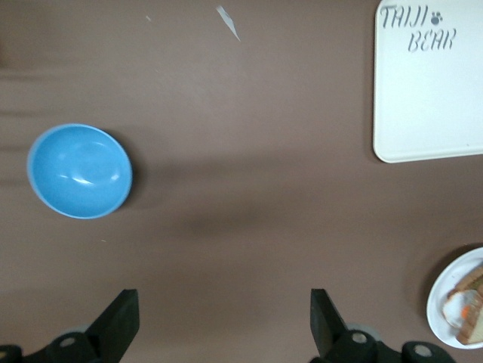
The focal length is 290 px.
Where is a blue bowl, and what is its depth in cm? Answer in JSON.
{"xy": [79, 172], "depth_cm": 43.9}
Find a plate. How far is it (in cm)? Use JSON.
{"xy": [472, 259], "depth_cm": 56.1}
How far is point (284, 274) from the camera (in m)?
0.534
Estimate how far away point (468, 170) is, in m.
0.533
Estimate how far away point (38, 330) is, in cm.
50.1
